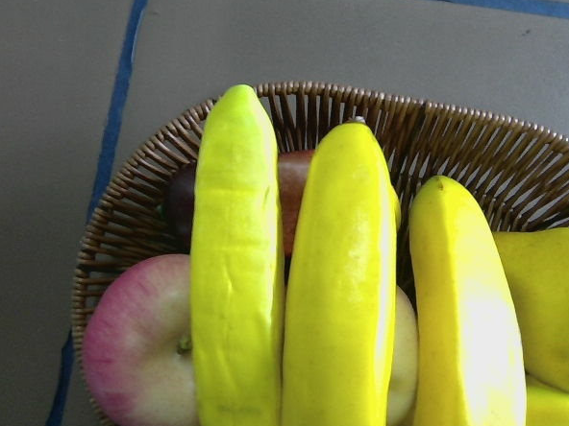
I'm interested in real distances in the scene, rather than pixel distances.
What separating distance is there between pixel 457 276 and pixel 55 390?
24.7 centimetres

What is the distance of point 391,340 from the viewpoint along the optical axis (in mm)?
161

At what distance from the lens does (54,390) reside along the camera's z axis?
27.8 centimetres

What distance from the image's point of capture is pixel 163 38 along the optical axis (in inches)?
11.19

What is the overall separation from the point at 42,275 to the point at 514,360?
26.7cm

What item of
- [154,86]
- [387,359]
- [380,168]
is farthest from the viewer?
[154,86]

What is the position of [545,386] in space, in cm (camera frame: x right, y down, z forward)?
(11.8, 7.8, 19.9)

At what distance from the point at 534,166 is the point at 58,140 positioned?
0.28 metres

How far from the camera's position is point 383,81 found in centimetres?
27.3

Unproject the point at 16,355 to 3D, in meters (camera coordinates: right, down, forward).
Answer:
(-0.167, 0.089, 0.281)

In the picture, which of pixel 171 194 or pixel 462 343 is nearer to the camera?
pixel 462 343

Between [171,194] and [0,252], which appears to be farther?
[0,252]

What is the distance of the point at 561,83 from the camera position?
0.869 feet

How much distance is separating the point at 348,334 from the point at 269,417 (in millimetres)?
44

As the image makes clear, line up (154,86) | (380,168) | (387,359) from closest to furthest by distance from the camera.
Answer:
1. (387,359)
2. (380,168)
3. (154,86)

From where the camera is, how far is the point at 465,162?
0.797 ft

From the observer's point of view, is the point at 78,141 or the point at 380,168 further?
the point at 78,141

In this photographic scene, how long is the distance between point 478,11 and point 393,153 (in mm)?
110

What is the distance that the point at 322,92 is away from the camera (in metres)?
0.23

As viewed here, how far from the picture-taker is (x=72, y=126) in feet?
0.94

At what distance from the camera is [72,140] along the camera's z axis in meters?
0.28

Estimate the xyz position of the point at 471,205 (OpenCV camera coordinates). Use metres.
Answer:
(0.090, -0.003, 0.212)

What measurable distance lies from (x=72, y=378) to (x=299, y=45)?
250mm
